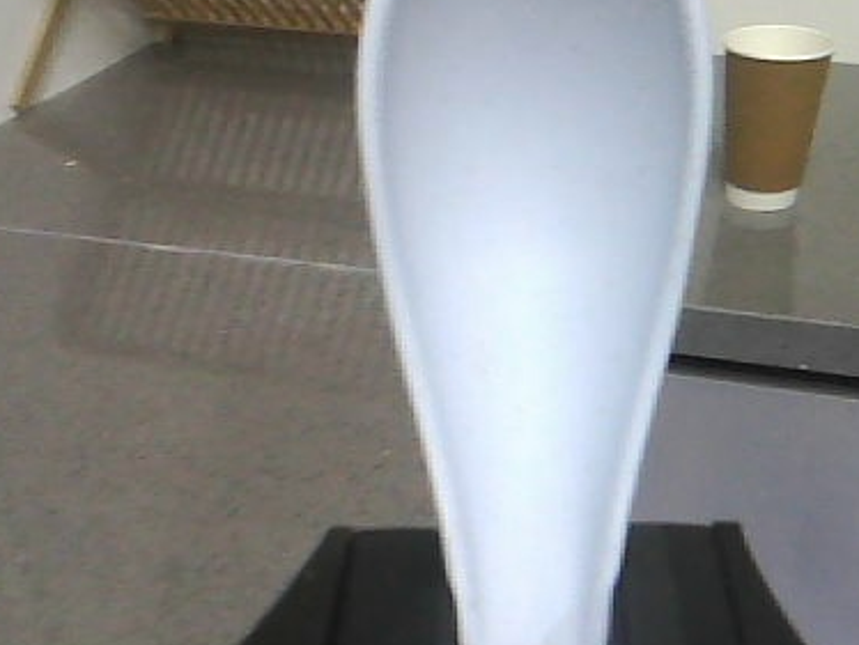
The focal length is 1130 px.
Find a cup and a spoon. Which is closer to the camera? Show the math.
Cup: at (775, 63), depth ≈ 84.2 cm
Spoon: at (536, 56), depth ≈ 12.4 cm
Comparison: 12.4 < 84.2
Closer to the camera: spoon
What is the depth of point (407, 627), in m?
0.102
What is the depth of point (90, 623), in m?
0.561
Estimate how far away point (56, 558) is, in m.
0.602
